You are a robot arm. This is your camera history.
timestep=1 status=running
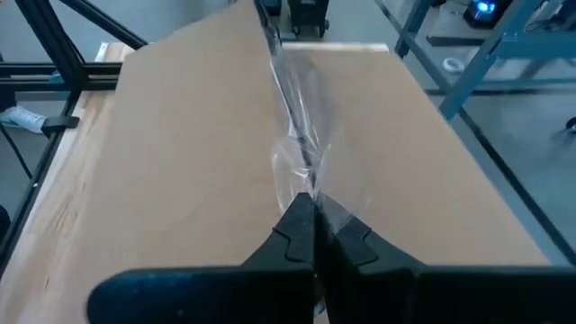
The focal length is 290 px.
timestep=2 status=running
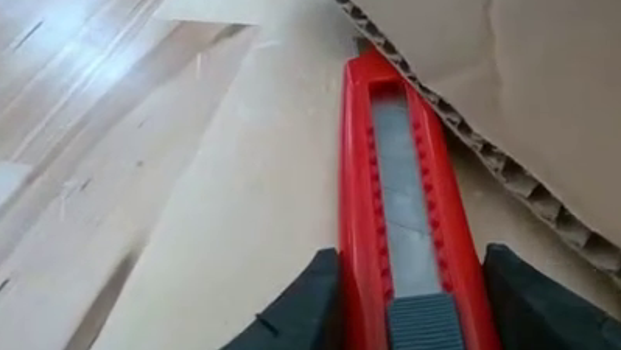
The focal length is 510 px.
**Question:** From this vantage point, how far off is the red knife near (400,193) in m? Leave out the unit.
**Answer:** 0.109

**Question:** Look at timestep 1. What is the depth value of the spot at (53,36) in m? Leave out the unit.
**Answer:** 0.547

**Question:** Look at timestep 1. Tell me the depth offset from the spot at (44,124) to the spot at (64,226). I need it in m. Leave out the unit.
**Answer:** -0.108

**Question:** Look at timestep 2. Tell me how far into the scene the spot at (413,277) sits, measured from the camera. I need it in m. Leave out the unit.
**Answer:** 0.093

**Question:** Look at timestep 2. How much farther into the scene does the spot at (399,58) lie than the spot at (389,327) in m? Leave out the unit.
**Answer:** 0.056

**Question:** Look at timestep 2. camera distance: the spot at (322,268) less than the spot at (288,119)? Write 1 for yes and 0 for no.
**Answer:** 1

